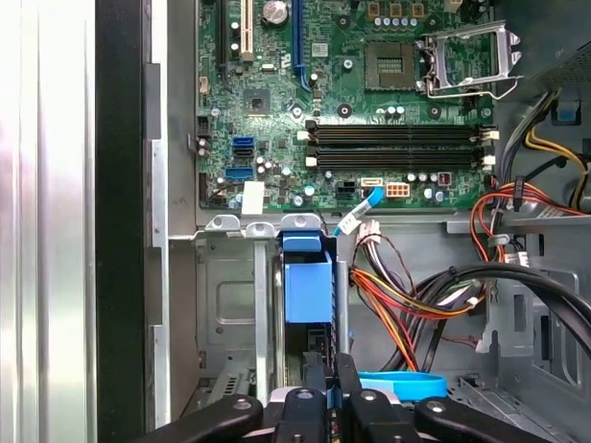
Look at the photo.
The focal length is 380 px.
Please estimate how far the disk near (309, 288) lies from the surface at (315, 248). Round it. Close to 2 centimeters.
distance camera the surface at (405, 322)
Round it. Close to 27 centimeters.
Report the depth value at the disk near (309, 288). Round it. It's about 17 centimeters away.
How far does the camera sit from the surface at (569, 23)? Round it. It's about 24 centimeters away.
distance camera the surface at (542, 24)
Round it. Maybe 27 centimeters.
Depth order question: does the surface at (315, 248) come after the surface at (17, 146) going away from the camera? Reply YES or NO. NO
